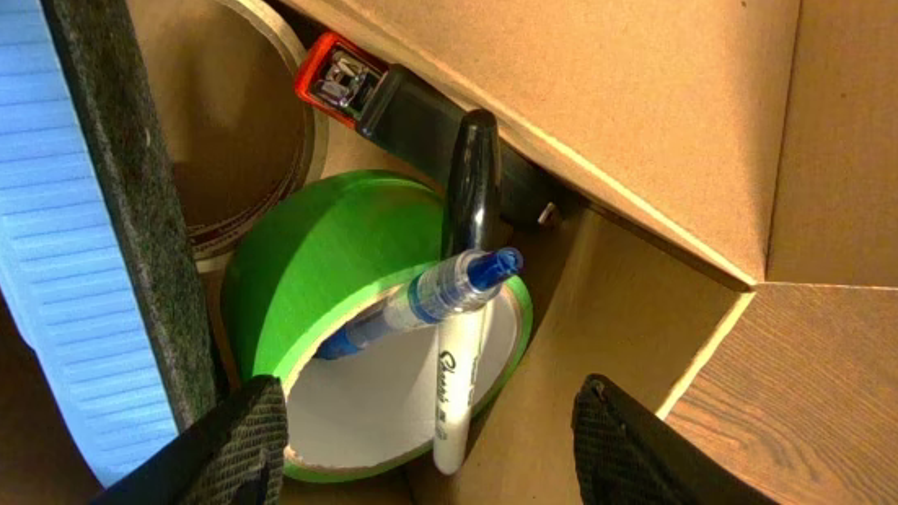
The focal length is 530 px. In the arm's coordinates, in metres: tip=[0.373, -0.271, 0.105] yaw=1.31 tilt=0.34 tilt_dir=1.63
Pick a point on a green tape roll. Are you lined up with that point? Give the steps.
Green tape roll: at (343, 243)
Going straight down, the gripper lands at: (381, 297)
Error right in the picture ≈ -0.006 m
Error up in the picture ≈ 0.009 m
Picture right, in the arm's axes = (cos(yaw), sin(yaw)) = (cos(1.31), sin(1.31)) = (0.258, 0.966)
Picture up, in the arm's axes = (-sin(yaw), cos(yaw)) = (-0.966, 0.258)
Move = error right · picture right + error up · picture up = -0.006 · (0.258, 0.966) + 0.009 · (-0.966, 0.258) = (-0.010, -0.003) m
Target = tip + move = (0.373, -0.271) + (-0.010, -0.003) = (0.363, -0.274) m
Distance to move = √((-0.010)² + (-0.003)²) = 0.010 m
Lined up (within 0.02 m)? 0.010 < 0.02, so yes
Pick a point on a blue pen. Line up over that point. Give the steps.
Blue pen: at (452, 290)
Going straight down, the gripper lands at: (381, 297)
Error right in the picture ≈ 0.010 m
Error up in the picture ≈ 0.011 m
Picture right, in the arm's axes = (cos(yaw), sin(yaw)) = (cos(1.31), sin(1.31)) = (0.258, 0.966)
Picture up, in the arm's axes = (-sin(yaw), cos(yaw)) = (-0.966, 0.258)
Move = error right · picture right + error up · picture up = 0.010 · (0.258, 0.966) + 0.011 · (-0.966, 0.258) = (-0.008, 0.012) m
Target = tip + move = (0.373, -0.271) + (-0.008, 0.012) = (0.365, -0.259) m
Distance to move = √((-0.008)² + 0.012²) = 0.014 m
Lined up before moving (within 0.02 m)? 0.014 < 0.02, so yes
